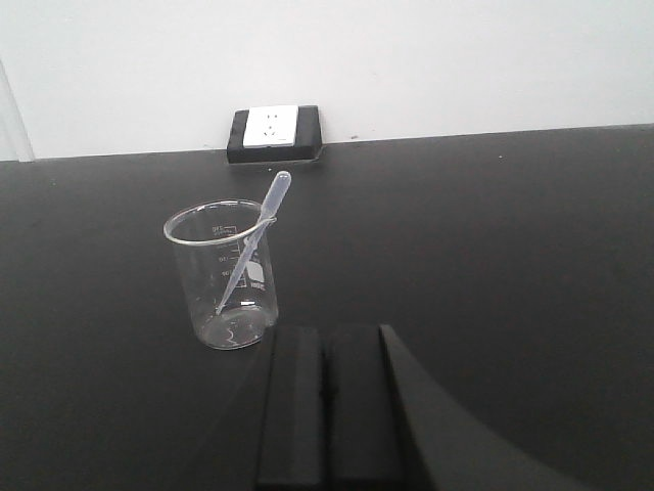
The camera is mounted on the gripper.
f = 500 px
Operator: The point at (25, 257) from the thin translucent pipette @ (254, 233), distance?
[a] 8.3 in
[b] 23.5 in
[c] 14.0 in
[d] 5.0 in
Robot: [c]
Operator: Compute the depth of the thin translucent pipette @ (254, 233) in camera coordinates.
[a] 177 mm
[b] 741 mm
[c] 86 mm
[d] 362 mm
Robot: [d]
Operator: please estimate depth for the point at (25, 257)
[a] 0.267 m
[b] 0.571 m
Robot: [b]
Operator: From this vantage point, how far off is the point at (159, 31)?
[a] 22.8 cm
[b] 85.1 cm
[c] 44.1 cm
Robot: [b]
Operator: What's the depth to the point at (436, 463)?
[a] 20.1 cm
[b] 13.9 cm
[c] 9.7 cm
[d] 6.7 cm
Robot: [d]
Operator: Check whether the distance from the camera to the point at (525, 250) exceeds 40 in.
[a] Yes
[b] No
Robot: [b]
